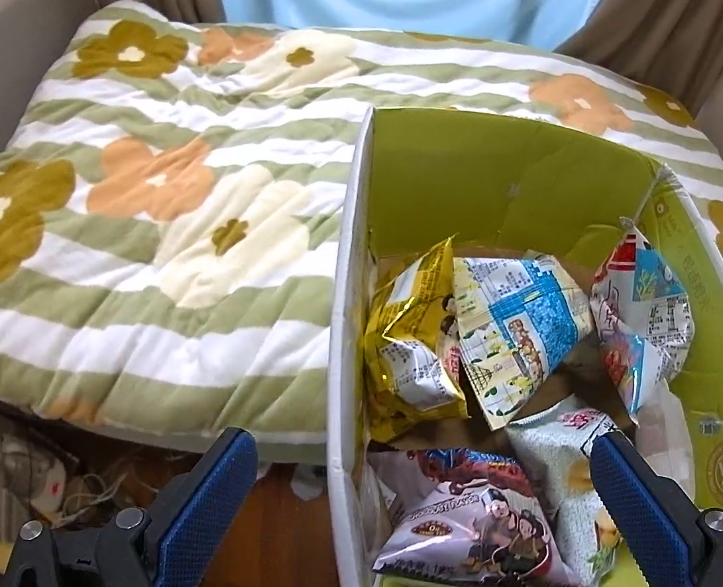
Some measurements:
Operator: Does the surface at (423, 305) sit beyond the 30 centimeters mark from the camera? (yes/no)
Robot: no
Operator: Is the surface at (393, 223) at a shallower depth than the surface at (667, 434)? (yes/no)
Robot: no
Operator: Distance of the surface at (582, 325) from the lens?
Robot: 20.4 centimeters
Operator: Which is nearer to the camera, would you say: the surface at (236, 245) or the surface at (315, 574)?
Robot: the surface at (236, 245)
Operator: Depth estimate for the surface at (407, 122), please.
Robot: 21.8 centimeters
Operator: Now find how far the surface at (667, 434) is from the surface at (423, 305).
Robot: 14.1 centimeters
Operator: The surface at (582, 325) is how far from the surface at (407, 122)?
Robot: 15.3 centimeters
